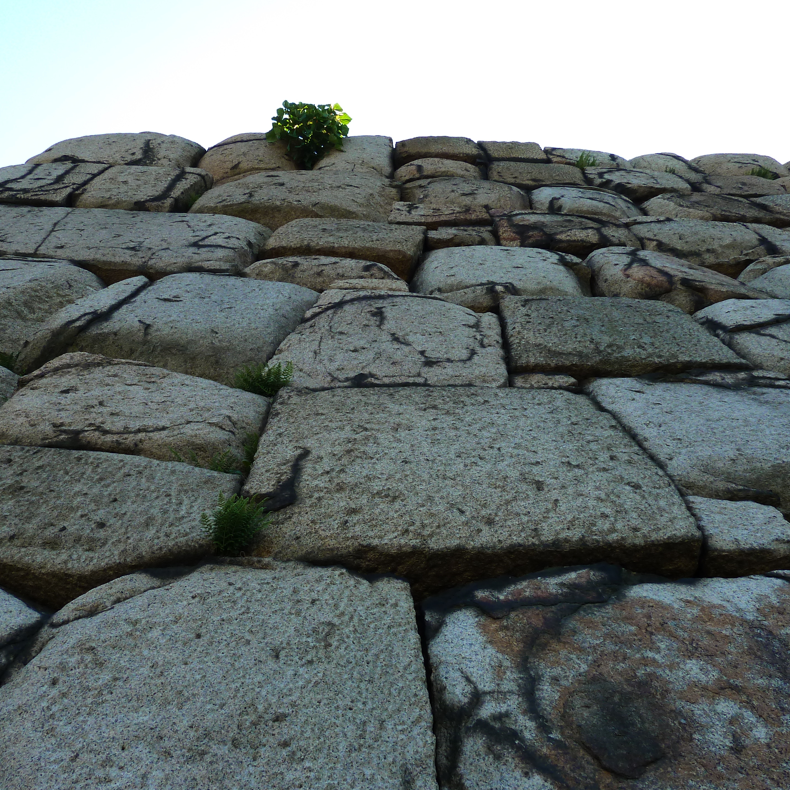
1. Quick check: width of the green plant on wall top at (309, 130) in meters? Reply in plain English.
The green plant on wall top at (309, 130): about 0.50 meters.
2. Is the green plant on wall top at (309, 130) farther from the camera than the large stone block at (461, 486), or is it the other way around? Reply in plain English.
The green plant on wall top, I'd say.
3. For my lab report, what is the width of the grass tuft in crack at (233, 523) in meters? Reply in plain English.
Around 0.13 meters across.
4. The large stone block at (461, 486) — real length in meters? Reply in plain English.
It's about 0.95 meters long.
